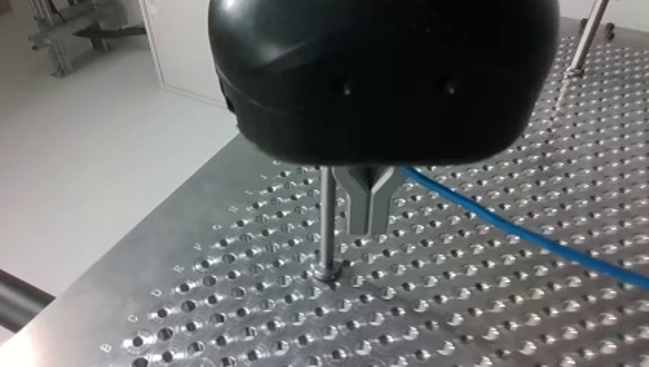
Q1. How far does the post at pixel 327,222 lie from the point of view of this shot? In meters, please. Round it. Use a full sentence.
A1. The post at pixel 327,222 is at a depth of 0.26m.

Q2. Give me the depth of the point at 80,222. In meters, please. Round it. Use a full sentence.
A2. The point at 80,222 sits 1.26m from the camera.

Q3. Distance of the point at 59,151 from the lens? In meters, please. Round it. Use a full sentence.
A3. The estimated depth of the point at 59,151 from the camera is 1.48m.

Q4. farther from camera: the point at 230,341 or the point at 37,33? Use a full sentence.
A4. Of the two, the point at 230,341 and the point at 37,33, the farther is the point at 37,33.

